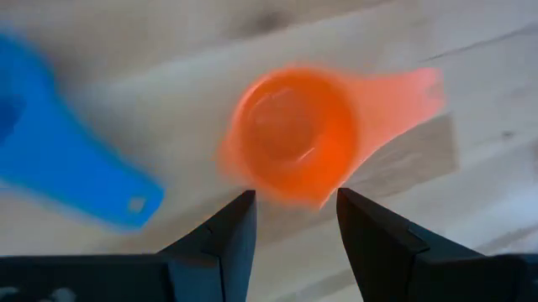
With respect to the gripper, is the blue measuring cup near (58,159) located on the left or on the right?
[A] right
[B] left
B
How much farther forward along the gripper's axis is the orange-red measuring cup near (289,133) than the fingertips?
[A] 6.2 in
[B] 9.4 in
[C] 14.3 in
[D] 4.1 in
D
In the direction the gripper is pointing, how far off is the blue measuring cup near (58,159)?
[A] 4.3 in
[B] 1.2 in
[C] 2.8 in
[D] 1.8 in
D
